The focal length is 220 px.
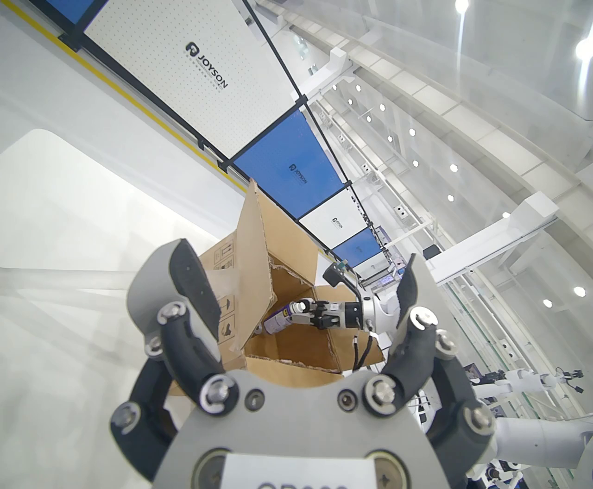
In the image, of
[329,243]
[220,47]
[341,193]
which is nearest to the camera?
[220,47]

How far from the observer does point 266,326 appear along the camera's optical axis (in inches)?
22.05

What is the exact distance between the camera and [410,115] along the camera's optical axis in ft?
19.207

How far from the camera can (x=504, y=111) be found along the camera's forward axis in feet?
13.731

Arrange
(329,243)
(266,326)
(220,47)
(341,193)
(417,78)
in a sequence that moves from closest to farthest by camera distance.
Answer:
(266,326)
(220,47)
(341,193)
(329,243)
(417,78)

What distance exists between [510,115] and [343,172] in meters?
4.221

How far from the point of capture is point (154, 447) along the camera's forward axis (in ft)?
0.194

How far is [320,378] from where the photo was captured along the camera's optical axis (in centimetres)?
40.7

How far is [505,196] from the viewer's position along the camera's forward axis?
15.107 ft

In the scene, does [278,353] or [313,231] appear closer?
[278,353]

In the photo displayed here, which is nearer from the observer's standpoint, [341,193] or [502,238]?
[341,193]

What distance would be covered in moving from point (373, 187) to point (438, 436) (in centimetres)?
703.9

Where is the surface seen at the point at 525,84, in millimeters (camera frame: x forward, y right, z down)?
(3446, 4000, -2852)

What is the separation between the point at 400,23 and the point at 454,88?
190.6 centimetres

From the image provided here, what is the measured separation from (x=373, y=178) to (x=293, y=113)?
194.48 inches

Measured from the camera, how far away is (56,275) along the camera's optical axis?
0.286m

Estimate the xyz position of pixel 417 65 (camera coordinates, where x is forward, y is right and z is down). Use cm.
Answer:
(508.4, 283.3, -435.0)

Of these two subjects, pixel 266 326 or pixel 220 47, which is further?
pixel 220 47

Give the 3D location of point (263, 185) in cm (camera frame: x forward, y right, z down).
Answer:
(278.2, -45.7, -75.3)

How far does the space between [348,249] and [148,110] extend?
3596 millimetres

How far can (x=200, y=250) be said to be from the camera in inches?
21.67

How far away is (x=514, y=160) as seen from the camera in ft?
13.932

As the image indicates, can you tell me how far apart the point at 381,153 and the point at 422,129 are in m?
1.328
